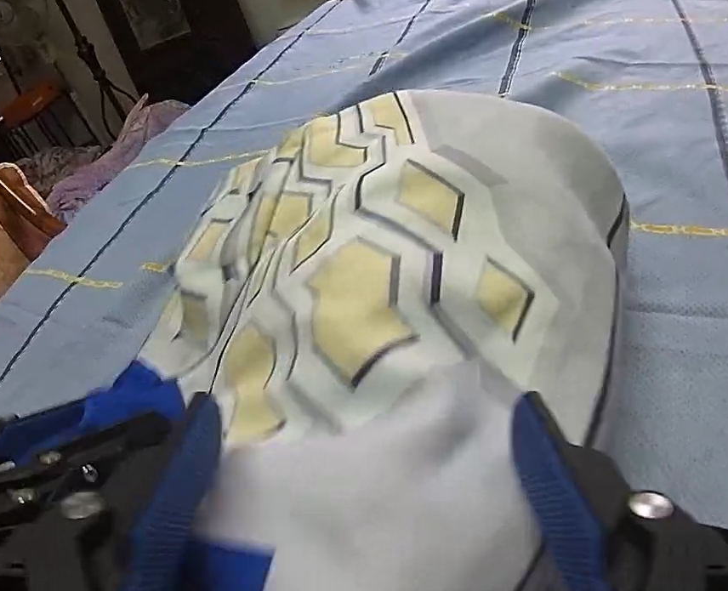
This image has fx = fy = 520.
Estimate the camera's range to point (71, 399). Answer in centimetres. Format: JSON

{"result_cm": 28.1}

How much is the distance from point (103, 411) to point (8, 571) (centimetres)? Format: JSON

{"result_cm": 11.2}

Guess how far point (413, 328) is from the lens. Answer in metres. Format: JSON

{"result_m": 0.141}

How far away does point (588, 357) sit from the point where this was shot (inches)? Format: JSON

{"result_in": 5.4}

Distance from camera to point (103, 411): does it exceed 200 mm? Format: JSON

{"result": false}

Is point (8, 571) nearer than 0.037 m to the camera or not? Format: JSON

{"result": false}

